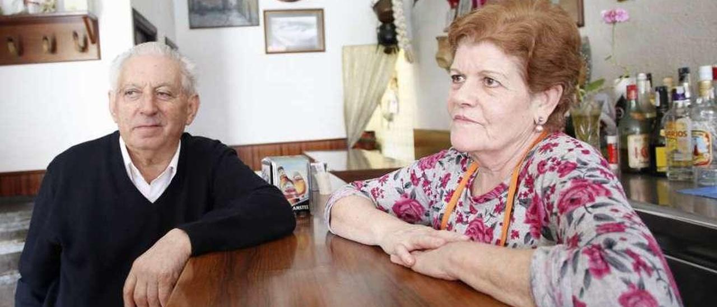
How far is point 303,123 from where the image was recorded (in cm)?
673

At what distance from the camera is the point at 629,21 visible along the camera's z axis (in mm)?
2389

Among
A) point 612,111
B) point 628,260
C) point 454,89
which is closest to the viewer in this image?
point 628,260

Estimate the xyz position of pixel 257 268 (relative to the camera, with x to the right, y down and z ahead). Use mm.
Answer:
(-201, 230, 1132)

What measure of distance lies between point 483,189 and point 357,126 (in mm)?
5479

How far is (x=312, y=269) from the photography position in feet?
3.59

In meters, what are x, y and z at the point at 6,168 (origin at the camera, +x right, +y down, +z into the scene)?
(-2.53, 0.11, 4.07)

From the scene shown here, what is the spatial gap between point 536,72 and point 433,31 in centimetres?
463

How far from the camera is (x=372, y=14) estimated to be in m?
6.69

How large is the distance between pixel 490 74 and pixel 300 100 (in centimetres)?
564

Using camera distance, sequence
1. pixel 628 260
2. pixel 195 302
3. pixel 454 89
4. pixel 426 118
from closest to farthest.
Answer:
1. pixel 628 260
2. pixel 195 302
3. pixel 454 89
4. pixel 426 118

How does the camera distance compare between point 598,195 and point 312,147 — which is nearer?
point 598,195

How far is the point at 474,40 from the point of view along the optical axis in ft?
3.81

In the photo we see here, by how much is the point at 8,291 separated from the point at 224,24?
421cm

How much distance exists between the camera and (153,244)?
1558mm

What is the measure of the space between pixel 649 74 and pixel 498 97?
52.6 inches

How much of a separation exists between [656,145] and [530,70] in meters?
1.17

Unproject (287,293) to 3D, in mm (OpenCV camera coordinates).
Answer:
(-119, 234, 947)

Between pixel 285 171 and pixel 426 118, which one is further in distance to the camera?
pixel 426 118

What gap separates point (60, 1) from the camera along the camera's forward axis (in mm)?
3783

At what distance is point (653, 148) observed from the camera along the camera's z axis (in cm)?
204

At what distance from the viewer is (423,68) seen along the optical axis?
239 inches

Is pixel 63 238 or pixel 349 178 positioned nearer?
pixel 63 238
